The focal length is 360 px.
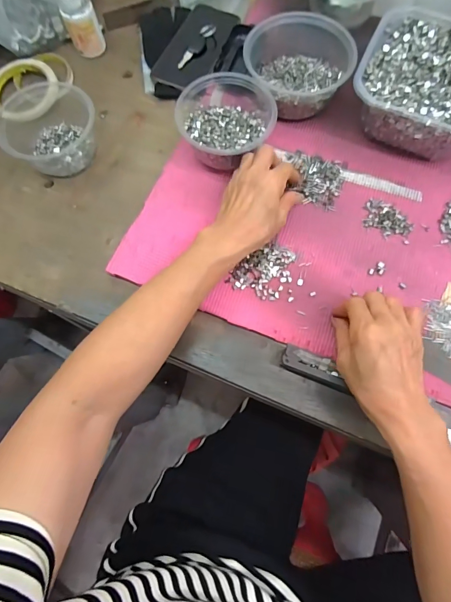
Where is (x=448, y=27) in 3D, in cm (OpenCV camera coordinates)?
(26.9, -33.0, 41.8)

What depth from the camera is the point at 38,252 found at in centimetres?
43.3

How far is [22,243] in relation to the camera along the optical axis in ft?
1.429

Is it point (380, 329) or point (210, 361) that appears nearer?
point (380, 329)

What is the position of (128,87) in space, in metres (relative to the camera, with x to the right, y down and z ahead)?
(-0.137, -0.303, 0.502)

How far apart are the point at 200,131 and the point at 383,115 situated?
0.694 feet

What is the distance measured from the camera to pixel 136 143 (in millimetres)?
475

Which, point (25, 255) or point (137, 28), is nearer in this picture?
point (25, 255)

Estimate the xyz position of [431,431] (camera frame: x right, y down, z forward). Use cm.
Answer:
(16.5, 10.4, 29.1)

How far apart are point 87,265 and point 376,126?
0.382 meters

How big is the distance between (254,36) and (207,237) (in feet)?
0.899

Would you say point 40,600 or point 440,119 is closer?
point 40,600

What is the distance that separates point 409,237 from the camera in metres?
0.410

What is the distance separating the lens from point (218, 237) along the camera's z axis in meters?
0.354

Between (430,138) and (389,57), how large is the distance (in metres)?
0.118

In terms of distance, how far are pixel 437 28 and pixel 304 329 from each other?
0.401 m

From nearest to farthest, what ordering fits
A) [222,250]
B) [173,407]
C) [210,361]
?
[222,250], [210,361], [173,407]

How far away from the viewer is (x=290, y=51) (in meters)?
0.479

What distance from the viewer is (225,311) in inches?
15.50

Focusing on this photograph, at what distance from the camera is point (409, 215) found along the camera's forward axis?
0.420 m

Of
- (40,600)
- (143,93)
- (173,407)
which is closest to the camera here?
(40,600)

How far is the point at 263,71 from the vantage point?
46.9 centimetres

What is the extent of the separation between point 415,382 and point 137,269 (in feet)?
0.975
